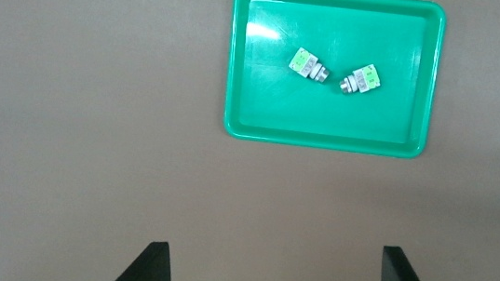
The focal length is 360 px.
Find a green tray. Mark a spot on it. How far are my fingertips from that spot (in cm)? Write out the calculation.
Where the fingertips would meet: at (276, 266), depth ≈ 16.4 cm
Green tray: at (355, 31), depth ≈ 59.6 cm
Forward = object depth − fingertip depth = 59.6 − 16.4 = 43.2 cm
Right of the fingertips ≈ 10.3 cm
Down from the fingertips ≈ -22.6 cm
Distance = √(forward² + right² + down²) = √(43.2² + 10.3² + (-22.6)²) = 49.8 cm
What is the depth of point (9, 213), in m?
0.669
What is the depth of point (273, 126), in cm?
62.7
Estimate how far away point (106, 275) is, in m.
0.685
